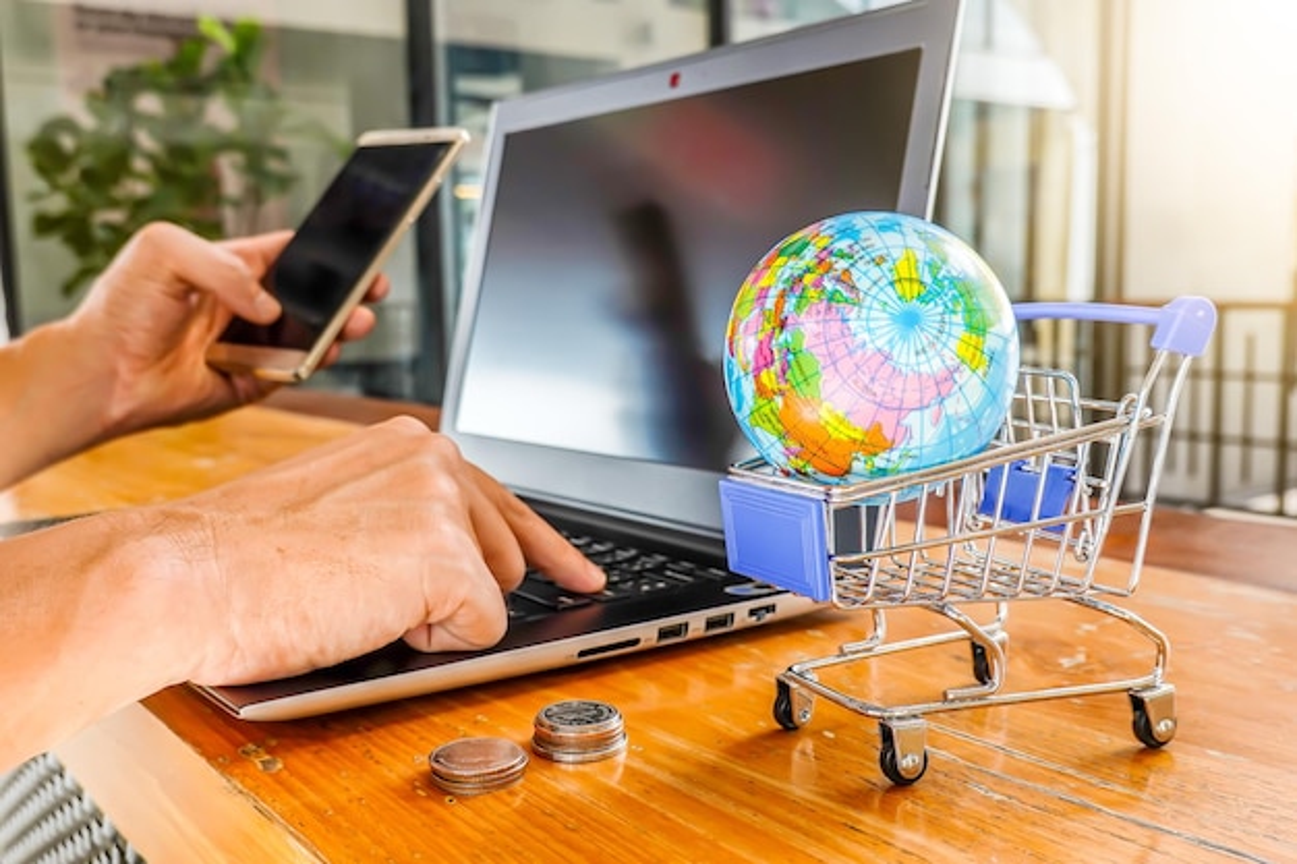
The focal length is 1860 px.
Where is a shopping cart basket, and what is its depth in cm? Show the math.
Position in the image: (983, 533)
Opposite edges: (780, 674), (1215, 326)
Apparent size = sqrt((1215 - 780)^2 + (674 - 326)^2) = 557 px
Physical size: about 13.5 cm
Distance from the camera = focal length * physical size / apparent size = 1860 * 13.5 / 557 = 45.1 cm
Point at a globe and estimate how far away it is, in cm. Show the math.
Position in the image: (869, 349)
Opposite edges: (726, 376), (1016, 324)
Apparent size = sqrt((1016 - 726)^2 + (376 - 324)^2) = 295 px
Physical size: about 6.8 cm
Distance from the camera = focal length * physical size / apparent size = 1860 * 6.8 / 295 = 42.9 cm
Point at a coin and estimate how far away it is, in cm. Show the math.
Position in the image: (579, 732)
Opposite edges: (533, 734), (624, 730)
Apparent size = sqrt((624 - 533)^2 + (734 - 730)^2) = 91 px
Physical size: about 2.3 cm
Distance from the camera = focal length * physical size / apparent size = 1860 * 2.3 / 91 = 47.0 cm
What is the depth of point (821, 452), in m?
0.427
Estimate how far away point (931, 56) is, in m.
0.563
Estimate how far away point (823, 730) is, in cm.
46.9
